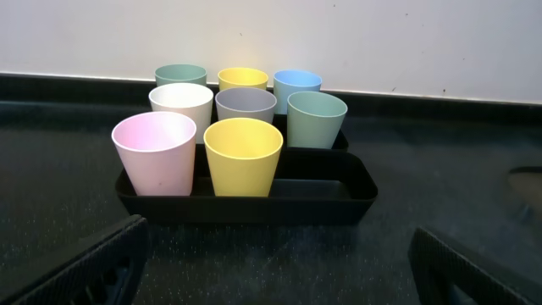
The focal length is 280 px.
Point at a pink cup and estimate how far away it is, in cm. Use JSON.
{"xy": [156, 152], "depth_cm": 22.8}
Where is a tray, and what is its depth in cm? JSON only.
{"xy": [322, 191], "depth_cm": 33.2}
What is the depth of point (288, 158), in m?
0.329
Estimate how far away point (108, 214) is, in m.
0.279
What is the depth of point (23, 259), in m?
0.231
